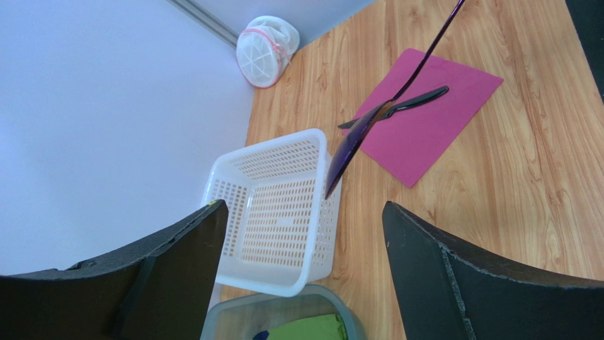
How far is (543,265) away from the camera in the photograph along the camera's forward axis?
330 millimetres

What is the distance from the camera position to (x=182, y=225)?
4.30 inches

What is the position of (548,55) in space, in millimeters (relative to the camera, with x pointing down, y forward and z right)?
(-155, 399, 318)

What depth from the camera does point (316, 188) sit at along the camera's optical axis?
45.8 cm

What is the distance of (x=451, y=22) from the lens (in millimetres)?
521

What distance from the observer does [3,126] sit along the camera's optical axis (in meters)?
0.489

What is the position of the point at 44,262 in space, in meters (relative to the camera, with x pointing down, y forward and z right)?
(0.145, 0.491, -0.424)

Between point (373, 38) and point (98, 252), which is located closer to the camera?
point (98, 252)

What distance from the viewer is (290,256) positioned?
0.586 meters

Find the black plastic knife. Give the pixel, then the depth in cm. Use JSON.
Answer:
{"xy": [425, 96], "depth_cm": 50.2}

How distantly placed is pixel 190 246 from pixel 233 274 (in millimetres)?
503

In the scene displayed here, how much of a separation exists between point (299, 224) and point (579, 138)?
435mm

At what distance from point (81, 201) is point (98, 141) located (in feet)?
0.392

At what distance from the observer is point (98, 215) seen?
56.0 centimetres

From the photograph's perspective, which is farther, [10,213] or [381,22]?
[381,22]

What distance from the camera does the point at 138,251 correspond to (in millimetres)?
85

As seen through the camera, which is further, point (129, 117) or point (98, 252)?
point (129, 117)

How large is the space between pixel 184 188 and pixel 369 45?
514mm
